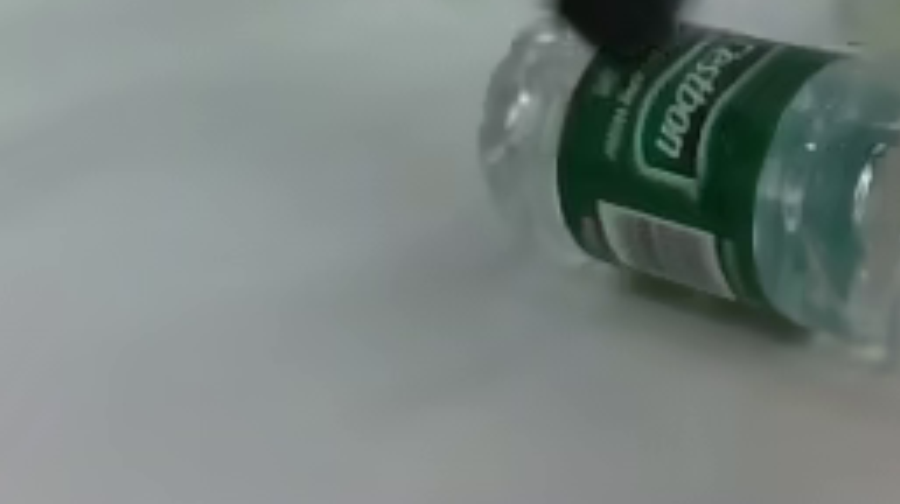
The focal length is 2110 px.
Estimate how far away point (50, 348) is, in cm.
52.9
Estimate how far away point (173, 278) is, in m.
0.551
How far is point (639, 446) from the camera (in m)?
0.446
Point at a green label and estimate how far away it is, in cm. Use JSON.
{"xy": [663, 145], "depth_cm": 46.0}
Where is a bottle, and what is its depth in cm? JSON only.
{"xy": [821, 190], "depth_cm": 43.9}
